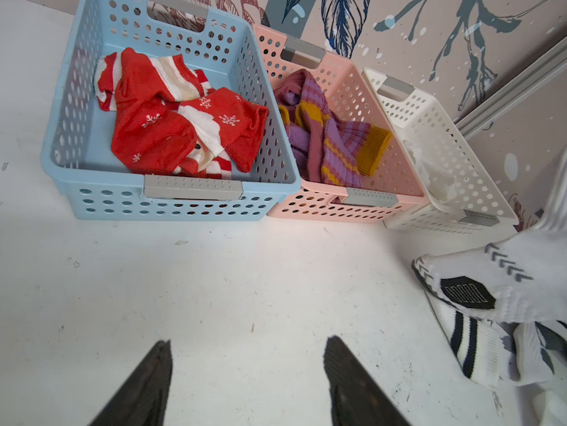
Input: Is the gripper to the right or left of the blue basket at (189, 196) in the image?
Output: right
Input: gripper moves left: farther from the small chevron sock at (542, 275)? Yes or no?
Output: yes
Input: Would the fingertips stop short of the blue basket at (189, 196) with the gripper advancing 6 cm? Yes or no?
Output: yes
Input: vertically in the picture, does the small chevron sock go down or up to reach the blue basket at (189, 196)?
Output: up
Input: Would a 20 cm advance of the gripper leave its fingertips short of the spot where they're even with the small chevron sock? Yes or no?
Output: no
